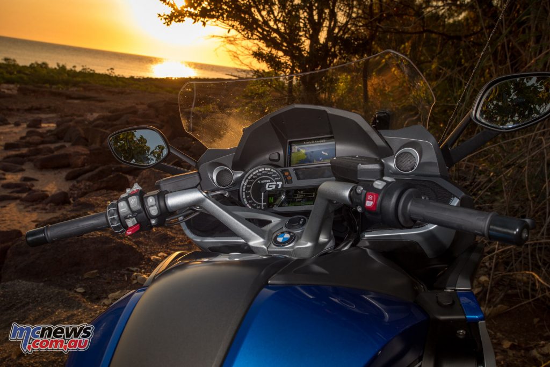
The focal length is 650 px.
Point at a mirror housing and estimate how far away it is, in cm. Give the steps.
Position in the image: (139, 146)
Opposite edges: (108, 143), (169, 149)
Size in the image = √((169 − 108)² + (149 − 143)²) = 61 px
True size ≈ 12.0 cm
Depth = focal length × true size ÷ size in the image = 650 × 12.0 ÷ 61 = 127.9 cm
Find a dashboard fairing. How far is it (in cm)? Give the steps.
Position in the image: (310, 177)
Opposite edges: (200, 173), (439, 151)
Size in the image = √((439 − 200)² + (173 − 151)²) = 240 px
True size ≈ 46.4 cm
Depth = focal length × true size ÷ size in the image = 650 × 46.4 ÷ 240 = 125.7 cm
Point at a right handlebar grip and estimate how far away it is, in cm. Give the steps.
Position in the image: (471, 221)
Opposite edges: (408, 206), (528, 234)
Size in the image = √((528 − 408)² + (234 − 206)²) = 123 px
True size ≈ 15.9 cm
Depth = focal length × true size ÷ size in the image = 650 × 15.9 ÷ 123 = 84.0 cm
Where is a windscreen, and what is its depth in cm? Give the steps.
Position in the image: (313, 87)
Opposite edges: (181, 112), (427, 83)
Size in the image = √((427 − 181)² + (112 − 83)²) = 248 px
True size ≈ 50.8 cm
Depth = focal length × true size ÷ size in the image = 650 × 50.8 ÷ 248 = 133.1 cm
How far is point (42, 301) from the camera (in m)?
1.813
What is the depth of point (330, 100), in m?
1.306
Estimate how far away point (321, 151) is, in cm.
126.2
